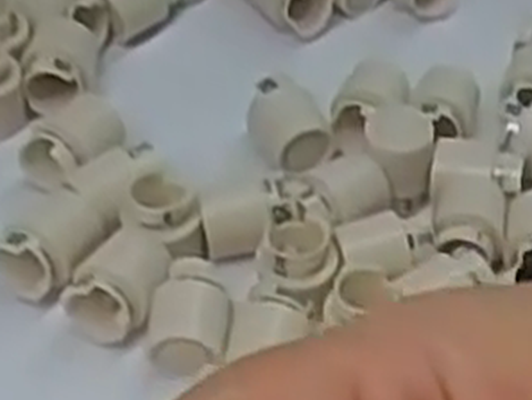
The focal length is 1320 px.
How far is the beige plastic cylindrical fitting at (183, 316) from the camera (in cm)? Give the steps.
Edges: (189, 257), (189, 375)
True size ≈ 3.1 cm
Apparent size = 375 − 257 = 118 px
Distance = focal length × true size / apparent size = 1320 × 3.1 / 118 = 34.7 cm
